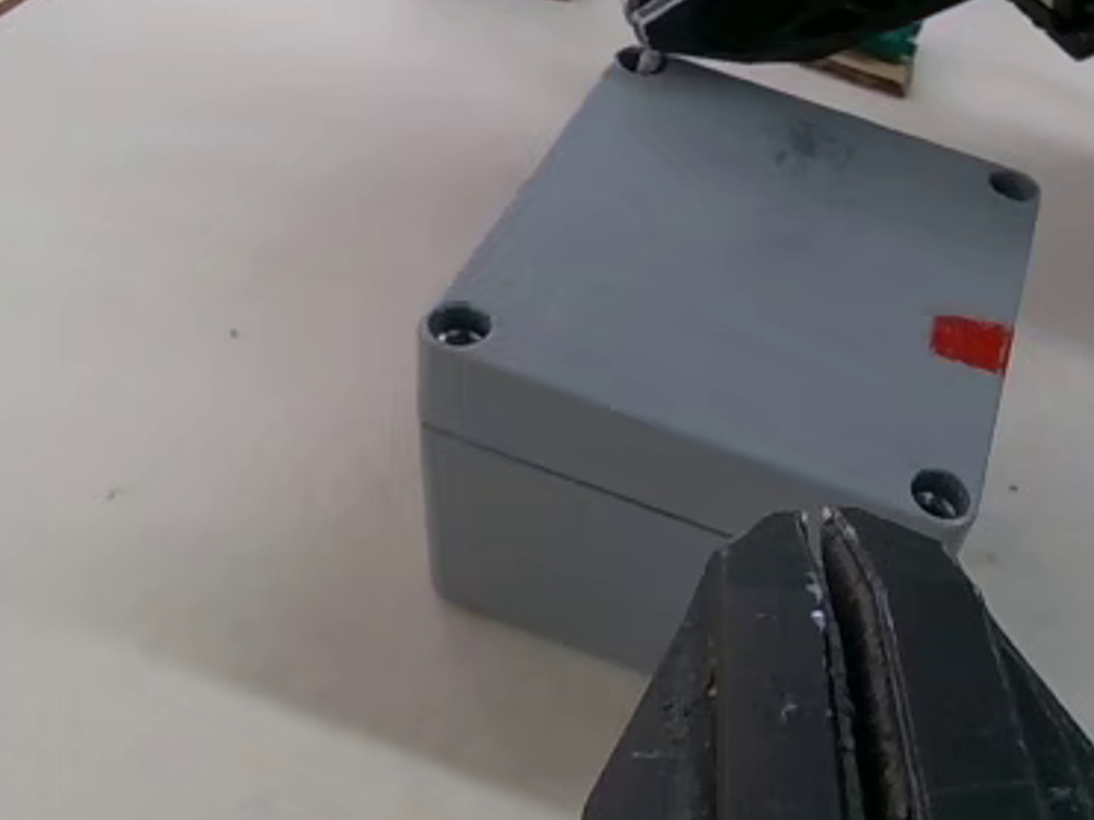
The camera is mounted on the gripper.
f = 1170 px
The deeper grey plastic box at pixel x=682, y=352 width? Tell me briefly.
69 mm or so.
